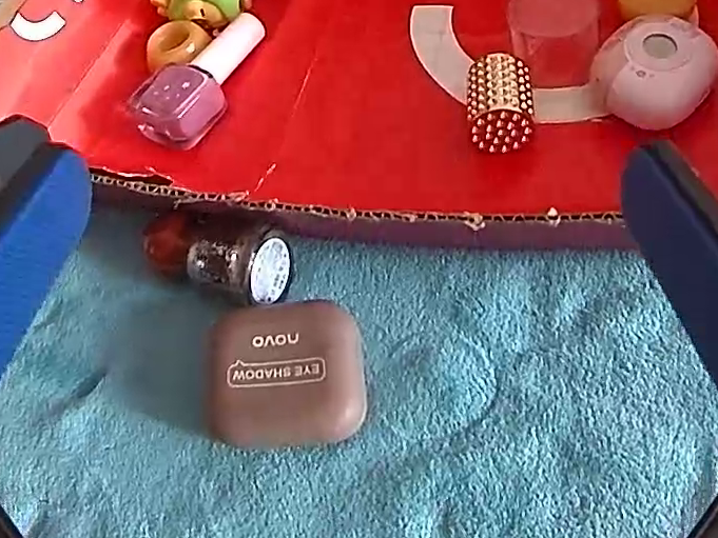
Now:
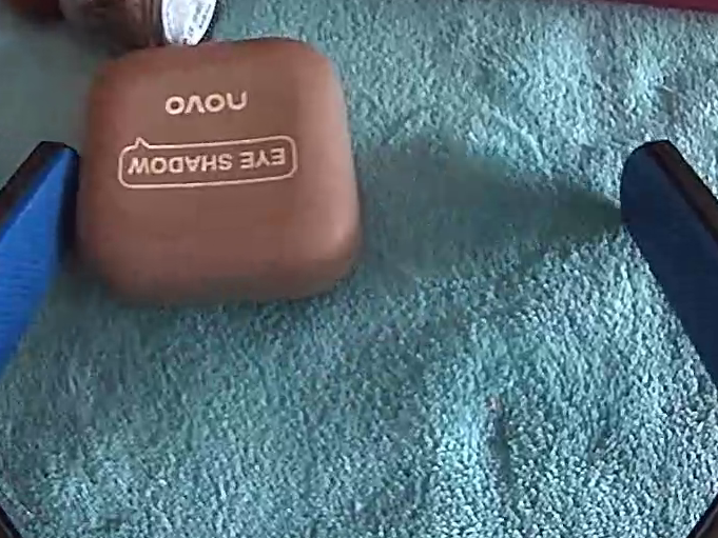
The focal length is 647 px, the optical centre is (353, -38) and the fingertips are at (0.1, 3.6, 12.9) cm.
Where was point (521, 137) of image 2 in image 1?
[476, 350]
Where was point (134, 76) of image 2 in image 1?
[235, 324]
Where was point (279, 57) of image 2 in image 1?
[320, 313]
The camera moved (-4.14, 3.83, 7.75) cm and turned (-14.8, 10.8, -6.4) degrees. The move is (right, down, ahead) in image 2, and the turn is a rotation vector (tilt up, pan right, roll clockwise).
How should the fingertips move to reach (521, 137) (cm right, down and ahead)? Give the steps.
In image 1: (476, 350)
Lens distortion: large, but it has little effect on this depth
With the camera's turn undone = (476, 350) rotated by (14.8, -10.8, 6.4) degrees = (316, 150)
Shift in x = 316 - 521 = -205 px
Pixels from centre = 316 - 353 = -37 px
Depth = (focal length × move right - pixels from centre × move ahead) / shift = (647 × (-4.14) - (-37) × 7.75) / (-205) = (-2678.58 - (-286.75)) / (-205) = -2391.83 / (-205) = 11.7 cm
Right of the camera ≈ 3.2 cm
Down from the camera ≈ 3.3 cm
From the fingertips = (right, down, depth) - fingertips = (3.2, 3.3, 11.7) - (0.1, 3.6, 12.9) = (3.1, -0.3, -1.2) cm
Between the fingers? maybe
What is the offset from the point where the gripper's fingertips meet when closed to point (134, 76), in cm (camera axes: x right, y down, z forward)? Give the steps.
In image 1: (235, 324)
Lens distortion: too large to triangulate
Depth by eye ≈ 11.0 cm
Right of the camera ≈ -3.9 cm
Down from the camera ≈ 2.0 cm
From the fingertips = (right, down, depth) - fingertips = (-3.9, 2.0, 11.0) - (0.1, 3.6, 12.9) = (-4.0, -1.6, -1.9) cm
Between the fingers? no
